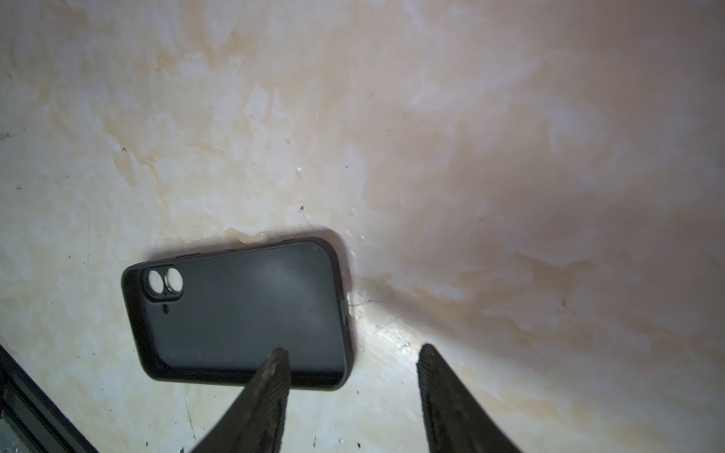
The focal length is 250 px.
**Question:** Checking: how far is the black phone case from my camera right now (cm)?
**Answer:** Approx. 15.0 cm.

**Question:** Tell me the distance between the camera and the surface at <219, 198>. In cm, please.
**Answer:** Approx. 15.2 cm.

